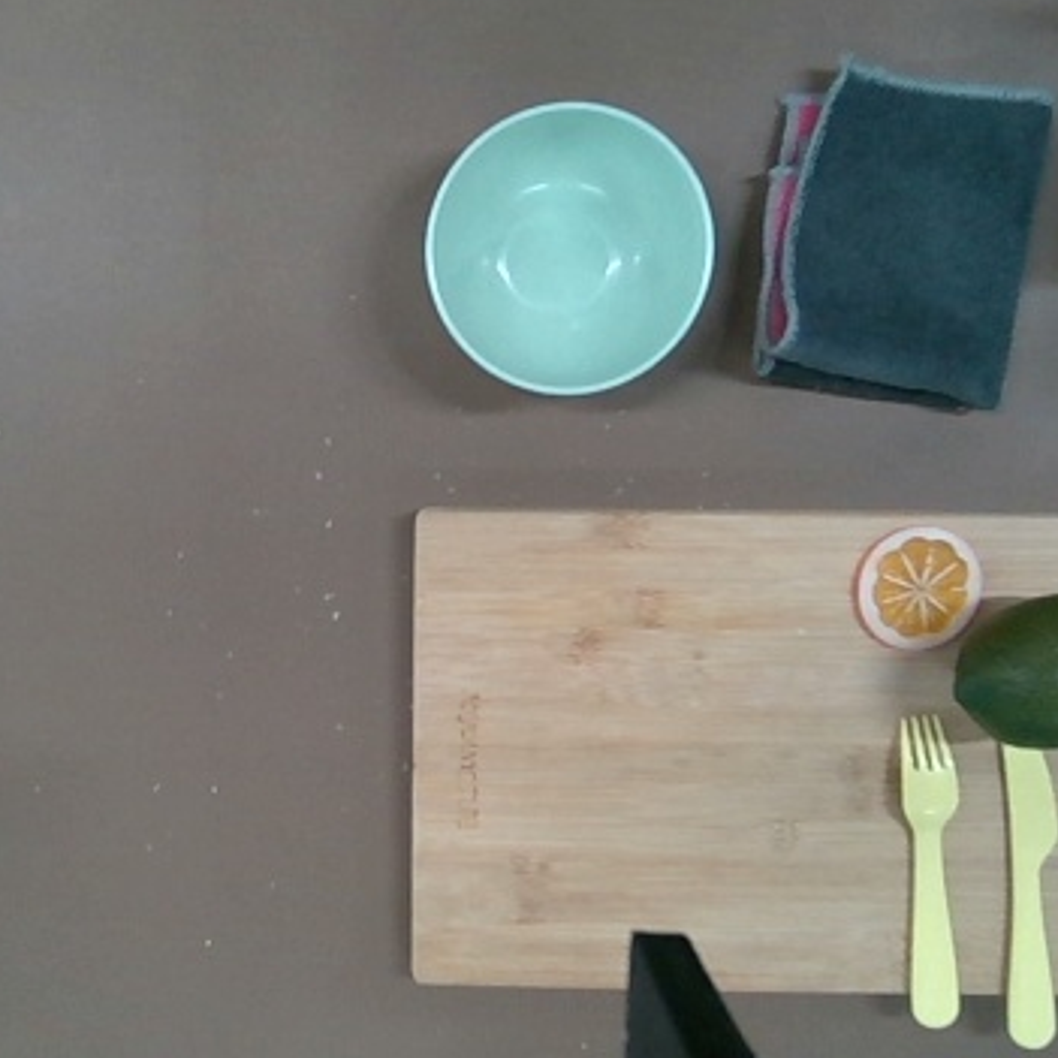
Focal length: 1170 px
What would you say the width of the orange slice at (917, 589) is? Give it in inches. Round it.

About 2 in.

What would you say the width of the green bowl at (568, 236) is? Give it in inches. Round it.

About 5 in.

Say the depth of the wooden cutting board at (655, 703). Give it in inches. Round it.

Somewhere near 22 in.

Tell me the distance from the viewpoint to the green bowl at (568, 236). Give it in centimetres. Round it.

Estimated at 53 cm.

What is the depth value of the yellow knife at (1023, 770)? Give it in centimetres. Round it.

Roughly 55 cm from the viewpoint.

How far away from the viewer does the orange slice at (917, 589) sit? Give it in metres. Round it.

That's 0.54 m.

